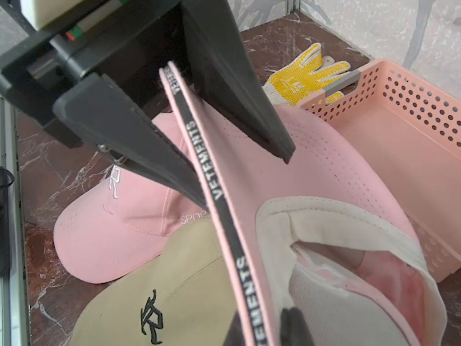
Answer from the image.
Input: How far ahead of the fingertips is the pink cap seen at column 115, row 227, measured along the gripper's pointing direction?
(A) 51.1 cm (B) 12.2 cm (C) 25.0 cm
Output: C
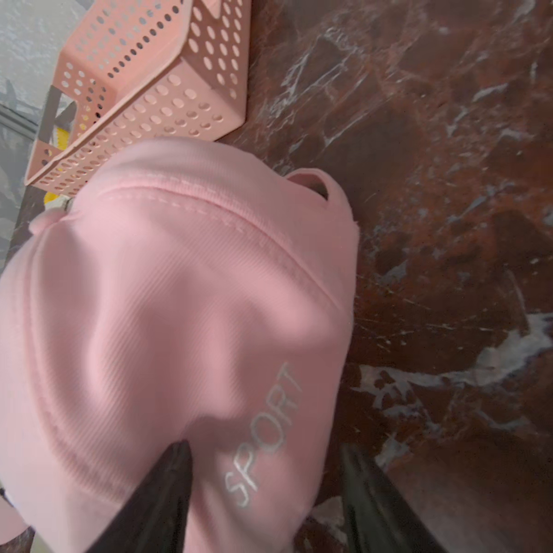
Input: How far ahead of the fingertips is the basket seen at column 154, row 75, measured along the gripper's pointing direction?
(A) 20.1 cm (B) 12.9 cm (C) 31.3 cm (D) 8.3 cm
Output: A
